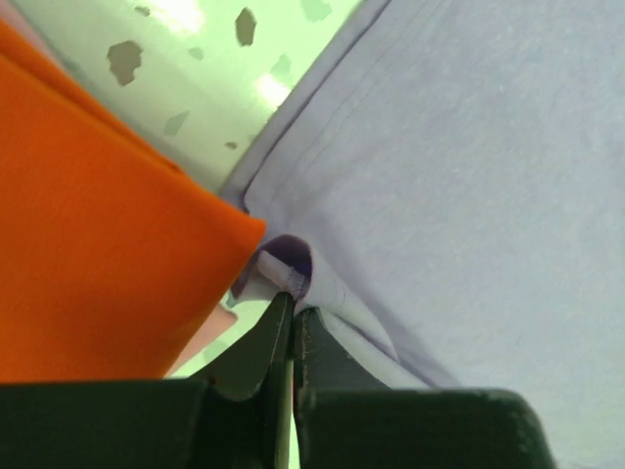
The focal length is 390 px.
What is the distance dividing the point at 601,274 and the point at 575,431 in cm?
17.0

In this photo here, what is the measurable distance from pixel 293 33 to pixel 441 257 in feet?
0.48

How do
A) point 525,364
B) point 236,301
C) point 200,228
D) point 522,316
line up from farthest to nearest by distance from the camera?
point 525,364
point 522,316
point 236,301
point 200,228

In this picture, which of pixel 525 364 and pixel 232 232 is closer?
pixel 232 232

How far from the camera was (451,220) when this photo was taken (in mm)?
225

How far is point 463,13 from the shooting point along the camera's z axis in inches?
7.19

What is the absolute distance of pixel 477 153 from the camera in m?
0.21

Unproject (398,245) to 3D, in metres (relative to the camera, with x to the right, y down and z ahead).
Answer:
(0.049, 0.006, 0.221)

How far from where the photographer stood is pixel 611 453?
0.38m

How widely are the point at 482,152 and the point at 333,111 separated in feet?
0.29

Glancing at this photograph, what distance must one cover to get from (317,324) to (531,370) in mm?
266

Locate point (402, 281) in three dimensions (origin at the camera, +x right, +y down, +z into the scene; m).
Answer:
(0.053, 0.028, 0.232)

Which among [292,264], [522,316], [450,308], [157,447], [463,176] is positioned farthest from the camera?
[522,316]

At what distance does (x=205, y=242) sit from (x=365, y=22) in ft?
0.40

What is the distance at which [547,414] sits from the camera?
1.069ft

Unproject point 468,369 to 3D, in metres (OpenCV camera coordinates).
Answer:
(0.112, 0.097, 0.277)

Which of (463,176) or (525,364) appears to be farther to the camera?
(525,364)

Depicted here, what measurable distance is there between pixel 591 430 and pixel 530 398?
0.346ft

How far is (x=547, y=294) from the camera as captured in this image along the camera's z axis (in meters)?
0.27

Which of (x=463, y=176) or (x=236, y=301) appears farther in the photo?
(x=463, y=176)

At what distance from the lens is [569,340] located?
0.970 ft

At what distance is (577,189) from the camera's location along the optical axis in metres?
0.24

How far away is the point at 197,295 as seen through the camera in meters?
0.14
